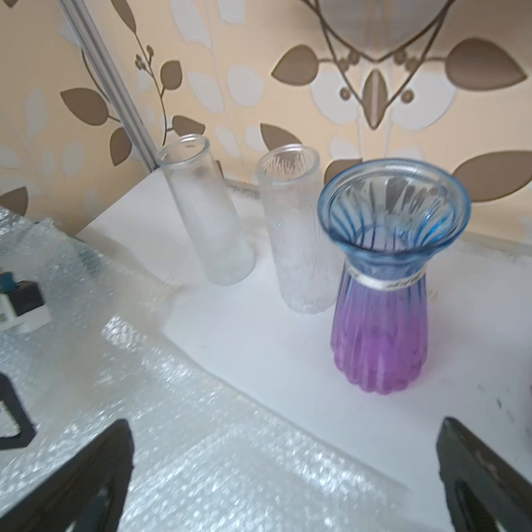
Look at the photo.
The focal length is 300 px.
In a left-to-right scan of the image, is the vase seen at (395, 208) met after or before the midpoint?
After.
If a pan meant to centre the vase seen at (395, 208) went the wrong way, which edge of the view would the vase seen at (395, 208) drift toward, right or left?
Right.
